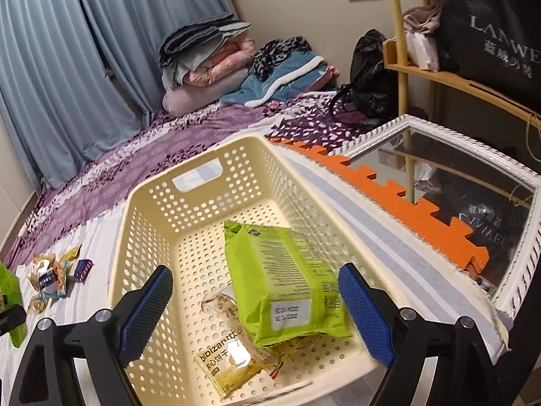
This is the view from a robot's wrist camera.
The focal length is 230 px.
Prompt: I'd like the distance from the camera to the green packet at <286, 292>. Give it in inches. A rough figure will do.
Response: approximately 6 inches

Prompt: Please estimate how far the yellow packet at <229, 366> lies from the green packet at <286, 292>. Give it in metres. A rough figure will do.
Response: approximately 0.10 metres

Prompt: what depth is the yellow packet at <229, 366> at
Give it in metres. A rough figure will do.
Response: approximately 0.17 metres

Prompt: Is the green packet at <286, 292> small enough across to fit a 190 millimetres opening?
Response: yes

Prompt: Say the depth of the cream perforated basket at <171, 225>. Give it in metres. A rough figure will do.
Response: approximately 0.34 metres

